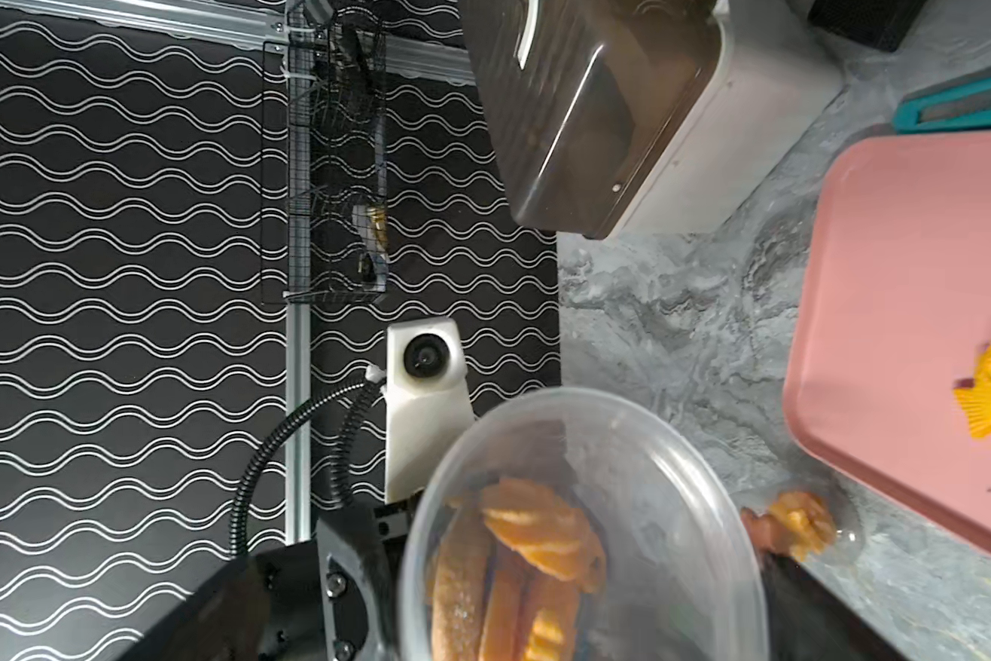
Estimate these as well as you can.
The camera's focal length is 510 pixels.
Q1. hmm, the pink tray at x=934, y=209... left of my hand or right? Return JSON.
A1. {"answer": "right"}

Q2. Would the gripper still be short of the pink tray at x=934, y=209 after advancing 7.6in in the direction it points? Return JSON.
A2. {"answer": true}

